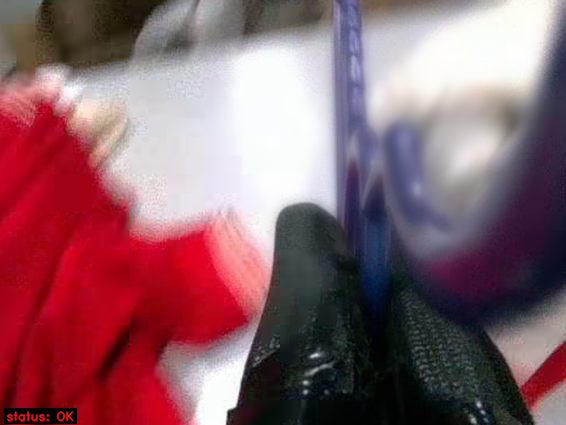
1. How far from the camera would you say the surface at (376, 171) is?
The depth is 7.4 cm.
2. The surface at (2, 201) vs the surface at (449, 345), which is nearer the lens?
That's the surface at (449, 345).
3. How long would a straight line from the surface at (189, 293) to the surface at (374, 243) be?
Approximately 20.1 cm.
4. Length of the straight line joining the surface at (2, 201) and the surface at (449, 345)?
It's about 26.5 cm.
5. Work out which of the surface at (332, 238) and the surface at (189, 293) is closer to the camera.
That would be the surface at (332, 238).
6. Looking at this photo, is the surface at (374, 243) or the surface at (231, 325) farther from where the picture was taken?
The surface at (231, 325), by depth.
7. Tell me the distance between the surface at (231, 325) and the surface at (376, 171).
Estimated: 19.8 cm.
